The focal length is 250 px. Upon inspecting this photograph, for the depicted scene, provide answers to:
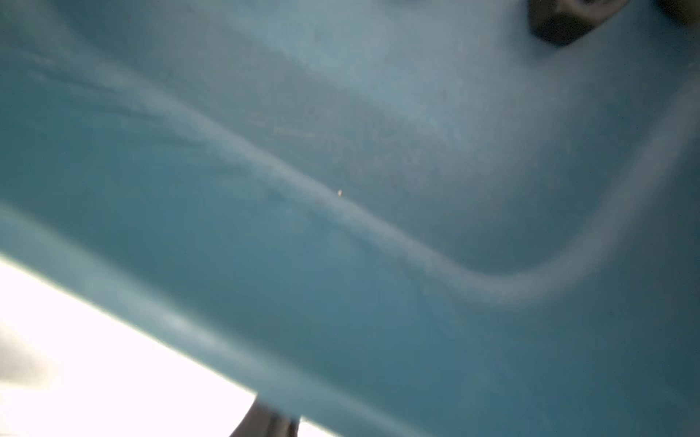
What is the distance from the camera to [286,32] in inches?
3.05

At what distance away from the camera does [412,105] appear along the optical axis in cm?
8.0

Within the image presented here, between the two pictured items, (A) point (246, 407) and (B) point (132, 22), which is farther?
(A) point (246, 407)

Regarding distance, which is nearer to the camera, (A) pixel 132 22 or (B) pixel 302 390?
(B) pixel 302 390

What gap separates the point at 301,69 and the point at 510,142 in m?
0.072

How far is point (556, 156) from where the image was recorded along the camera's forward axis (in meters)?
0.082

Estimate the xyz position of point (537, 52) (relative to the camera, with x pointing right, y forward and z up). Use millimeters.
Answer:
(63, 78, 50)

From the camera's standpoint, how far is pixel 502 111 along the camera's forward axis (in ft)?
0.260

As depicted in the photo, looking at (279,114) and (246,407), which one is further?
(246,407)

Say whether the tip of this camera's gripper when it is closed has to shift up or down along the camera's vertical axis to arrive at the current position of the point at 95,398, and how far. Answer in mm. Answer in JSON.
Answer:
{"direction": "down", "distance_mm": 21}

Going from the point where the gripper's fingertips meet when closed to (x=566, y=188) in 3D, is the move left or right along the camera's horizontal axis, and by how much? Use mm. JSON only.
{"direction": "right", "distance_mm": 76}

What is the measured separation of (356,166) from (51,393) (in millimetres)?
156

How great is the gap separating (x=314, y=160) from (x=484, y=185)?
5.8 centimetres

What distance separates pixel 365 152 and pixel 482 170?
0.039 meters

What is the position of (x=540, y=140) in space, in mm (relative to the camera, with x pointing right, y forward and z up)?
(66, 81, 24)

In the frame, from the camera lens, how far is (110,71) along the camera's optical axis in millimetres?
79

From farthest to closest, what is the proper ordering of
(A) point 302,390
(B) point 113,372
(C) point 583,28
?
(B) point 113,372 > (C) point 583,28 > (A) point 302,390

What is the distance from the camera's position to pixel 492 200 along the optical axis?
0.272ft

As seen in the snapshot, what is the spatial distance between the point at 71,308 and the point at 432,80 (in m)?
0.159

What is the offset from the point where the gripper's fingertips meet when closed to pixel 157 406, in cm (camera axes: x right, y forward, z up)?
(-7.9, 0.9, -2.4)

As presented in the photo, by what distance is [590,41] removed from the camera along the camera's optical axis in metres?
0.078

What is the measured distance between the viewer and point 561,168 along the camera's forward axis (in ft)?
0.270

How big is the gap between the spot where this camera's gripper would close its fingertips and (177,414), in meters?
0.076

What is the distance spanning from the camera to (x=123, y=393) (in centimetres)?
10.4

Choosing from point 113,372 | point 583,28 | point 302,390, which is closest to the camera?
point 302,390

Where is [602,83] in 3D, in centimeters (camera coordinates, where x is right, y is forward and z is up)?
(8.5, 8.0, 4.1)

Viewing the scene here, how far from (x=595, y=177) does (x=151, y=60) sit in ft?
0.498
